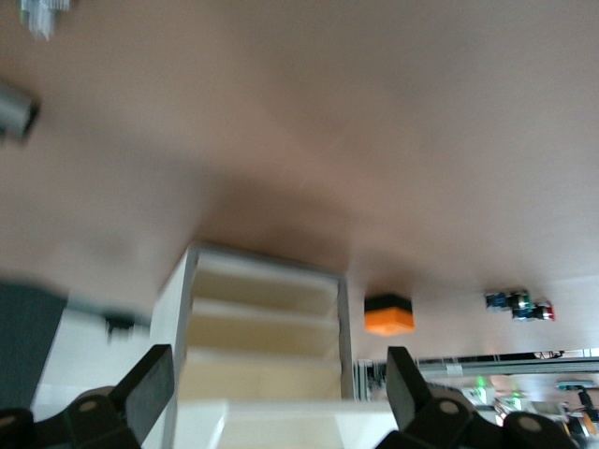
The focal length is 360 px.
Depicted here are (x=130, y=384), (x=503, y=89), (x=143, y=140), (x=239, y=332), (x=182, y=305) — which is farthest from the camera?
(x=239, y=332)

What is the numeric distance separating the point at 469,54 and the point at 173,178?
0.990ft

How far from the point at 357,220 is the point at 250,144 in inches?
7.38

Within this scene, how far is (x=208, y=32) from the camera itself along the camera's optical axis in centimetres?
24.3

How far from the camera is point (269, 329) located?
0.57 m

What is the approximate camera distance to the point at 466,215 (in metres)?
0.45

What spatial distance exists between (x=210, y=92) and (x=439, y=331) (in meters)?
0.95

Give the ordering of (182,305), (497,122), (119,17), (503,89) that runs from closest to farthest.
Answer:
1. (119,17)
2. (503,89)
3. (497,122)
4. (182,305)

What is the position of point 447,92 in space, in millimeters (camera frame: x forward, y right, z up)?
(281, 113, 106)

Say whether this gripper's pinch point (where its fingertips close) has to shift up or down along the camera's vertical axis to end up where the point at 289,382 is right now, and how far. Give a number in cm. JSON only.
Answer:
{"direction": "down", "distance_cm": 17.3}

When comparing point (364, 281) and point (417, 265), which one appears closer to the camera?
point (417, 265)

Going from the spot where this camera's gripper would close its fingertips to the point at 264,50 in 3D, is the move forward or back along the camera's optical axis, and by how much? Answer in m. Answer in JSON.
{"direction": "forward", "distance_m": 0.090}

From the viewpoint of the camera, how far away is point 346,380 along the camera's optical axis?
0.59 metres

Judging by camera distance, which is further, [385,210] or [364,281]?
[364,281]

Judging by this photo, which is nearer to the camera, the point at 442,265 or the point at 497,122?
the point at 497,122

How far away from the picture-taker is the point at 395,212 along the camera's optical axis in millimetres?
449

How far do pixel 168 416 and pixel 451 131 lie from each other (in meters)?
0.45

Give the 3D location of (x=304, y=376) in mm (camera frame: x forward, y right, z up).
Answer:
(566, 3, -232)

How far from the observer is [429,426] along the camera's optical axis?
0.10 meters

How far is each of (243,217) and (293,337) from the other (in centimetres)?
23.3

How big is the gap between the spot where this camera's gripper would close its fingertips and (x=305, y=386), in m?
0.44

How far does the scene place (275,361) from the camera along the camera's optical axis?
53.9cm

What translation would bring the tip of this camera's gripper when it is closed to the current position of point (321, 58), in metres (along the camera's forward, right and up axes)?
(0.094, 0.024, 0.184)

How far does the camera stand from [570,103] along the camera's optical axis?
11.33 inches

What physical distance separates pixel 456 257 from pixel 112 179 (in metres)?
0.49

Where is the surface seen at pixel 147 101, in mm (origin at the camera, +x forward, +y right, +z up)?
(298, -128, 105)

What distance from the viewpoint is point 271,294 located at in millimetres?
620
